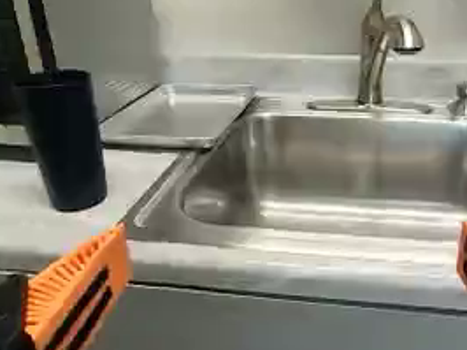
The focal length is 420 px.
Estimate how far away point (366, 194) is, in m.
0.802
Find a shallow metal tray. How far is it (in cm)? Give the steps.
Position in the image: (174, 115)
Edges: (113, 116), (237, 116)
Apparent size = 237 - 113 = 124 px
Actual size ≈ 21.7 cm
Distance from the camera = focal length × actual size / apparent size = 420 × 21.7 / 124 = 73.5 cm
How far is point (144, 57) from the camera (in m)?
0.817
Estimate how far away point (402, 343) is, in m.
0.414
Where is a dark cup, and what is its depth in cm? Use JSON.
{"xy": [57, 101], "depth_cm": 44.5}
